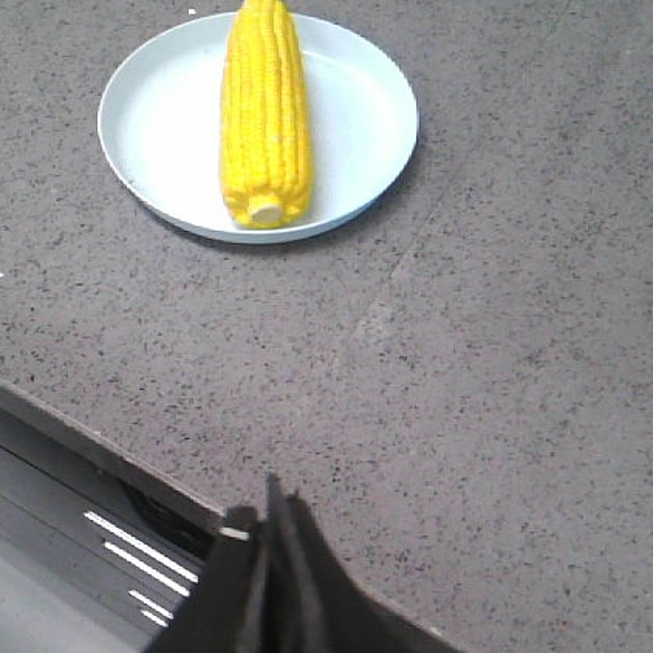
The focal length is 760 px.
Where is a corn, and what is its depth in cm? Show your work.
Pixel: (266, 153)
Endpoints: (222, 114), (307, 114)
Apparent size = 307 − 222 = 85 px
Actual size ≈ 4.6 cm
Depth = focal length × actual size / apparent size = 760 × 4.6 / 85 = 41.1 cm
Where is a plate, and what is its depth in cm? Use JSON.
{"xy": [160, 104], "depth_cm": 47.0}
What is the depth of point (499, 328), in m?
0.39
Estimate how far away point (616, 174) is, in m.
0.44
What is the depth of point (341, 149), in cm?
45.1
